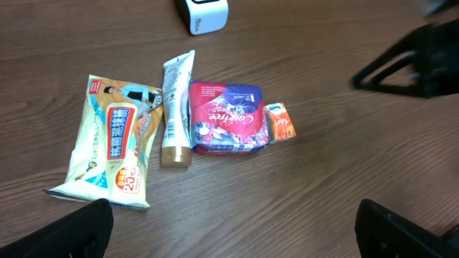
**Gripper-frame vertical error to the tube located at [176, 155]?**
Down 4.7 inches.

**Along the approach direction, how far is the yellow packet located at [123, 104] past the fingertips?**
Roughly 10.9 inches.

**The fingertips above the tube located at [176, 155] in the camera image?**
No.

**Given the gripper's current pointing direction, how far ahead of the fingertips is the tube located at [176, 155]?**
Roughly 9.1 inches.

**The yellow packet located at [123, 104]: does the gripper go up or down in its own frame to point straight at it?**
Down.

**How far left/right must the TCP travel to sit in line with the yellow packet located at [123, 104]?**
Left 6.7 inches.

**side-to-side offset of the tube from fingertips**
Left 3.2 inches.

